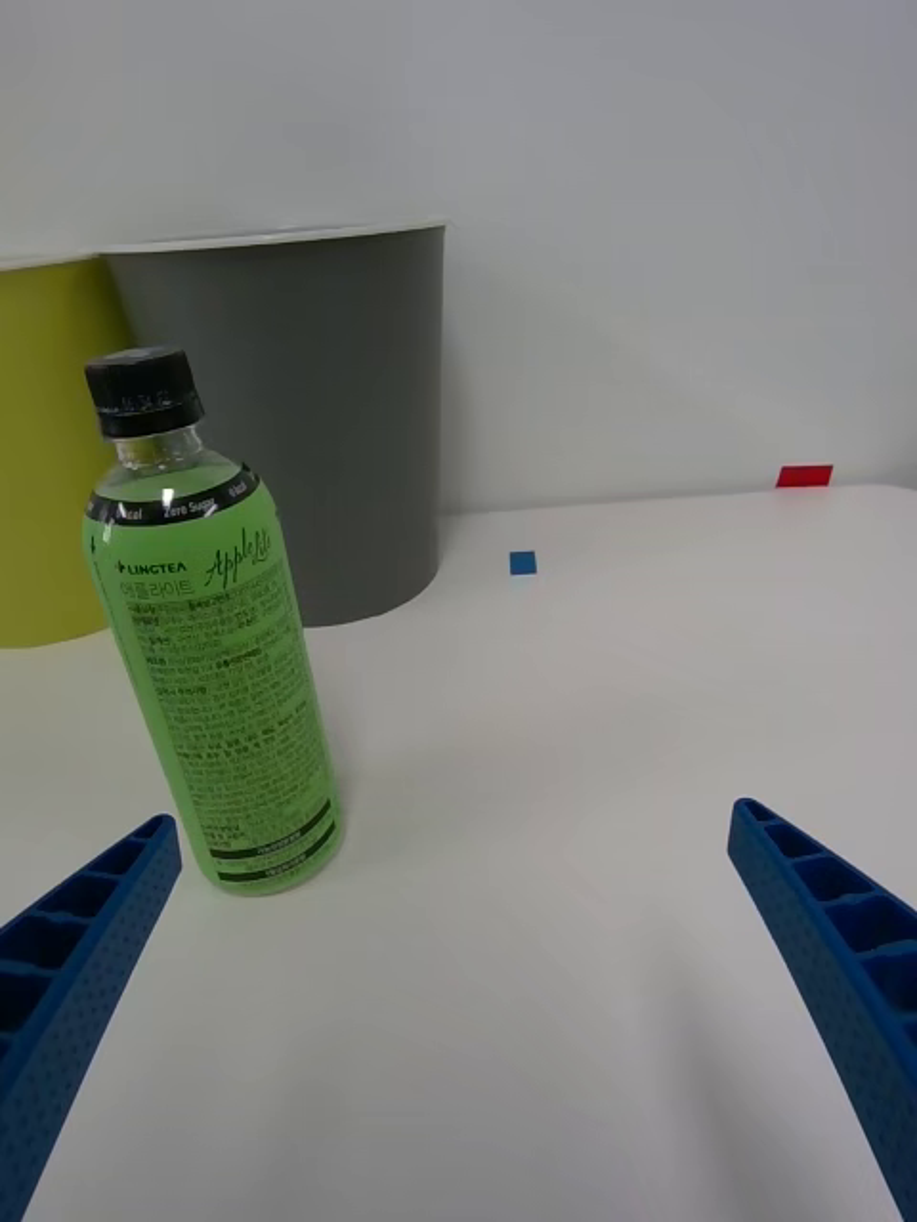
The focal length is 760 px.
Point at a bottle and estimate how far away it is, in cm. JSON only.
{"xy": [216, 650], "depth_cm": 24.3}
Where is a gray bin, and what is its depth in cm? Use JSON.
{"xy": [304, 419], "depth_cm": 41.4}
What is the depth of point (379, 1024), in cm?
24.8
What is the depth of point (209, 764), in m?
0.264
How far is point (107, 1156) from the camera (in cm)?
21.8
